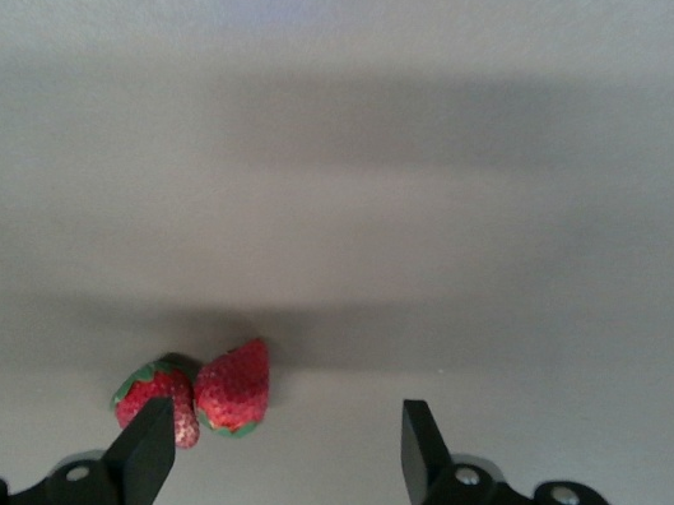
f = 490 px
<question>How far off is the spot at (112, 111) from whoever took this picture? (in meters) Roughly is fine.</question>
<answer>Depth: 0.17 m.</answer>
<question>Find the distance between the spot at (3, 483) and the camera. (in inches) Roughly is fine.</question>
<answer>Roughly 4 in from the viewpoint.</answer>
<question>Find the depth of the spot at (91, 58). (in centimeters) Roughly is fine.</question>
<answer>16 cm or so.</answer>
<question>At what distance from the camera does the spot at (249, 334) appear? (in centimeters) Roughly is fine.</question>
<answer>The camera is 21 cm from the spot at (249, 334).</answer>
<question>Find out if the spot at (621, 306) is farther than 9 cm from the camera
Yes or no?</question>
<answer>Yes</answer>
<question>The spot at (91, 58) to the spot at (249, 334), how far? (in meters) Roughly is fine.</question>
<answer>About 0.12 m, straight-line.</answer>
